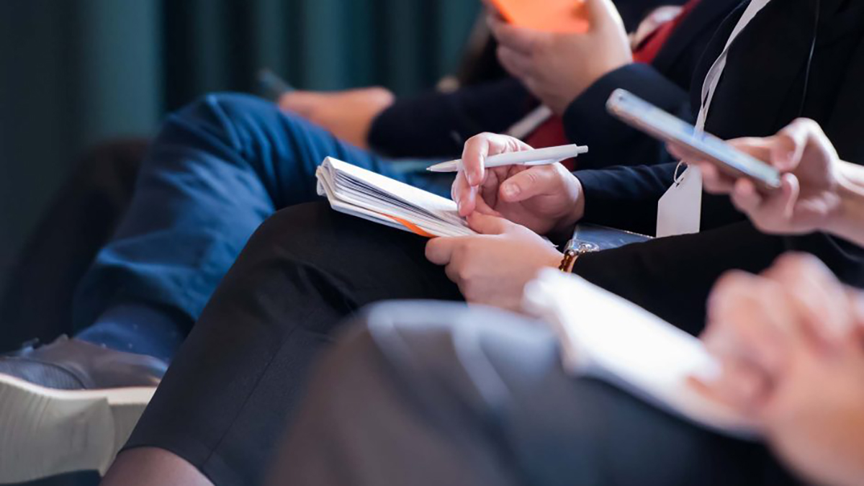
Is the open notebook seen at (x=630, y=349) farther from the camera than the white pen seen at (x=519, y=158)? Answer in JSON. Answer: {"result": false}
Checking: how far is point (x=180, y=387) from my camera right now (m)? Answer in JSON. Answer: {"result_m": 1.254}
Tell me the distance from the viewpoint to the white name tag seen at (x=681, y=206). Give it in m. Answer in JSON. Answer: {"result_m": 1.402}
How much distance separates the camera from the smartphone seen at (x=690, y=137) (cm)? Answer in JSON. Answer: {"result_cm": 109.0}
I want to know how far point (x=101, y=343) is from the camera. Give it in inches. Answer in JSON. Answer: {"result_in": 61.7}
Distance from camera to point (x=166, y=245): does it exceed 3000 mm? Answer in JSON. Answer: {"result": false}
